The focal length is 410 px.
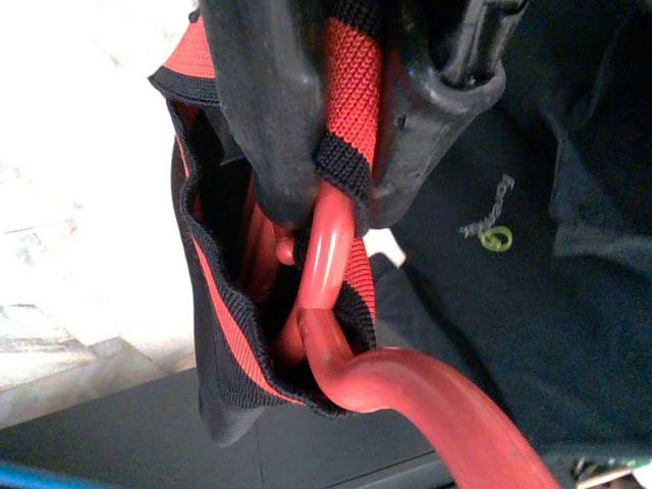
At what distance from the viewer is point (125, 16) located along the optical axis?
64.4 cm

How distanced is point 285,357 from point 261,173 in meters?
0.04

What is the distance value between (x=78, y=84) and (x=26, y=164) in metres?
0.20

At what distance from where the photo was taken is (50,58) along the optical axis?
65.8 cm

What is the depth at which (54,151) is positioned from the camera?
75.4cm

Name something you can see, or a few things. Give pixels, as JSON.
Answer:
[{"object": "red hanger", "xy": [326, 256]}]

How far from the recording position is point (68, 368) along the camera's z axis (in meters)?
1.13

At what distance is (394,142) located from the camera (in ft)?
0.20

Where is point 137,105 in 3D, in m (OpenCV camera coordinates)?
(-0.342, -0.266, 0.734)

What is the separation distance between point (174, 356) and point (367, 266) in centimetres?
124.7

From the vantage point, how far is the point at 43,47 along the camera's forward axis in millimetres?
647

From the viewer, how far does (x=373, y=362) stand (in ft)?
0.21

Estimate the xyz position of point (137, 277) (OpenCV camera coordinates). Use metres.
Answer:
(-0.458, 0.064, 0.986)

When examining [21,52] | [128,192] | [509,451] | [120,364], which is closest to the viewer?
[509,451]

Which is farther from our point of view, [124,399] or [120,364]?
[120,364]

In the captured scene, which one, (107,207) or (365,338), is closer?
(365,338)

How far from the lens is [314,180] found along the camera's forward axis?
0.214ft
